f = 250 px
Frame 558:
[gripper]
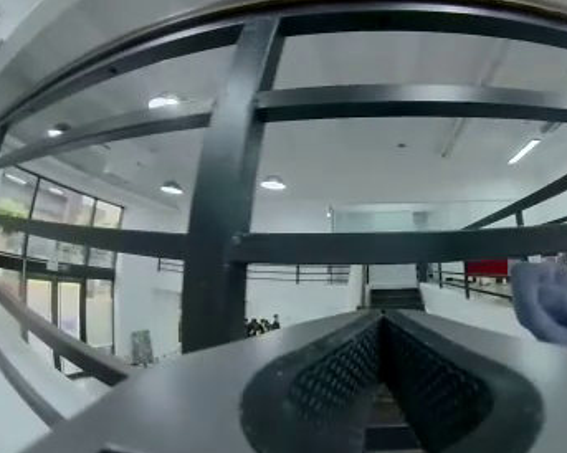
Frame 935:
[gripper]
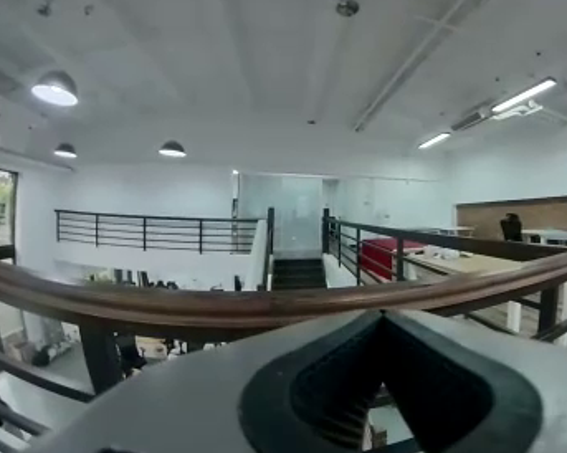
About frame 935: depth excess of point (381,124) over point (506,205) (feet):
5
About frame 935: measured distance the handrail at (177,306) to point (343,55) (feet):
13
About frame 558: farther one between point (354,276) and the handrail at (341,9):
point (354,276)
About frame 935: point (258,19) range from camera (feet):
9
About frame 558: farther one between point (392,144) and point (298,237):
point (392,144)
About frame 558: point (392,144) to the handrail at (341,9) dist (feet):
21
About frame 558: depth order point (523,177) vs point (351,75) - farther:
point (523,177)
